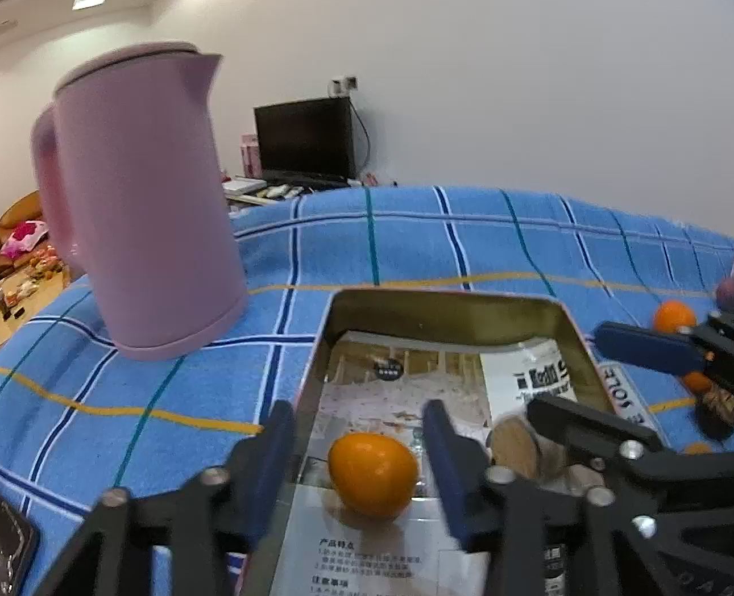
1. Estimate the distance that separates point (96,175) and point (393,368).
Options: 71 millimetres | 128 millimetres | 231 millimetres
231 millimetres
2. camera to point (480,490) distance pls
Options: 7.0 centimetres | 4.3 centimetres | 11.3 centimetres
7.0 centimetres
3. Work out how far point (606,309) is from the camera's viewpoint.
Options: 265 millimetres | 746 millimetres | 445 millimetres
265 millimetres
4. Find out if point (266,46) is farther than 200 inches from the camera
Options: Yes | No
No
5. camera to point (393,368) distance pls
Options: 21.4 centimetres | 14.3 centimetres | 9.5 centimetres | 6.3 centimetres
21.4 centimetres
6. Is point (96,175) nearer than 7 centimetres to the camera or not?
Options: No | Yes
No
